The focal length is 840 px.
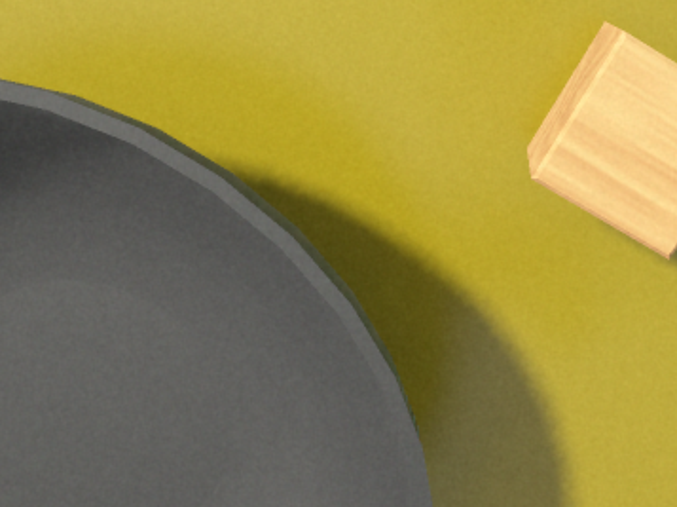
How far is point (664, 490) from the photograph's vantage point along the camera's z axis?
199 millimetres

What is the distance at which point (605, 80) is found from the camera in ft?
0.470

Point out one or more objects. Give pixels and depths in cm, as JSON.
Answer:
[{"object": "bowl", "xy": [67, 426], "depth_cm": 21.9}, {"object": "cube", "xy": [640, 141], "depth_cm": 14.5}]

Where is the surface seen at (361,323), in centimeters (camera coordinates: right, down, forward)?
(0.4, 1.2, 14.8)

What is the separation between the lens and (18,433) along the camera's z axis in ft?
0.728

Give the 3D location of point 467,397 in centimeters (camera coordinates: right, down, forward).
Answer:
(3.1, 3.5, 20.1)

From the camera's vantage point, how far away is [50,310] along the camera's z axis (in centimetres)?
20.9

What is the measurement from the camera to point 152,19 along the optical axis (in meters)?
0.186

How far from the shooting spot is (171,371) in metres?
0.208

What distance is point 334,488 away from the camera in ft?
0.656

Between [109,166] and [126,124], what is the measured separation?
0.038 metres

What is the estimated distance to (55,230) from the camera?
201mm
